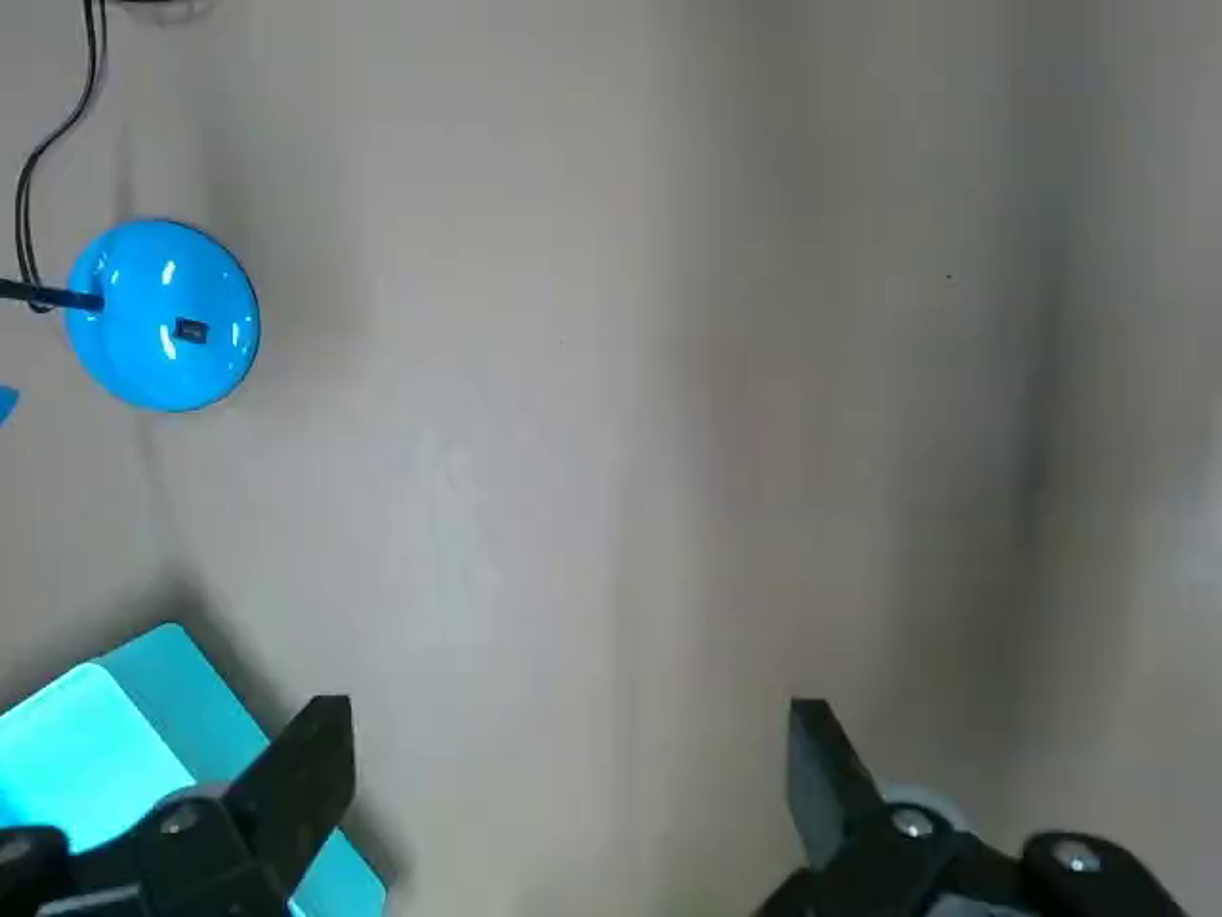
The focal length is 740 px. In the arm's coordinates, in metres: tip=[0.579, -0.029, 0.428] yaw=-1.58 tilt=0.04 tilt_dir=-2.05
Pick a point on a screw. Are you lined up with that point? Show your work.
Screw: at (1075, 854)
Where the gripper would land: (592, 453)
Offset right in the picture ≈ 0.063 m
Offset up in the picture ≈ 0.014 m, after correcting for the viewing angle (in raw pixels, the point is below the landing spot)
Picture right, in the arm's axes = (cos(yaw), sin(yaw)) = (cos(-1.58), sin(-1.58)) = (-0.009, -1.000)
Picture up, in the arm's axes = (-sin(yaw), cos(yaw)) = (1.000, -0.009)
Move = offset right × picture right + offset up × picture up = 0.063 × (-0.009, -1.000) + 0.014 × (1.000, -0.009) = (0.013, -0.063) m
Goal = tip + move = (0.579, -0.029) + (0.013, -0.063) = (0.592, -0.092) m
Distance to move = √(0.013² + (-0.063)²) = 0.064 m
Lined up (within 0.02 m)? 0.064 ≥ 0.02, so no
